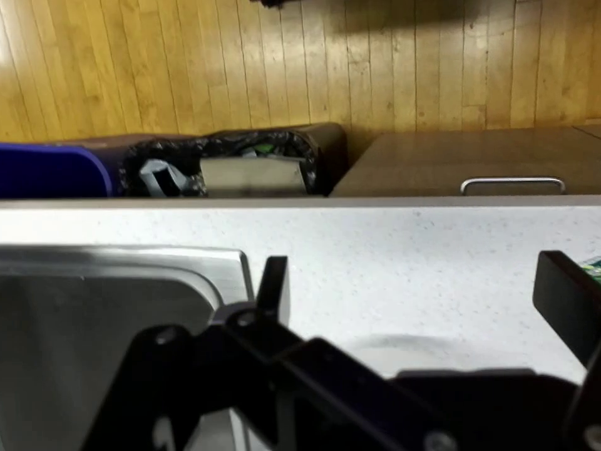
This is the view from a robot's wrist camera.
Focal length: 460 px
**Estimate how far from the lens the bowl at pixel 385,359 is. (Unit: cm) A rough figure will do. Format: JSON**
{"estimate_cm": 45}

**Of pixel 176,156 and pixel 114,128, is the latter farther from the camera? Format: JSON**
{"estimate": true}

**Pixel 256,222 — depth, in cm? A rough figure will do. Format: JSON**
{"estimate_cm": 45}

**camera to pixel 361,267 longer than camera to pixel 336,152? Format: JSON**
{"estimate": false}

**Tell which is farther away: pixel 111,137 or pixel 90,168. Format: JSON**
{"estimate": "pixel 111,137"}

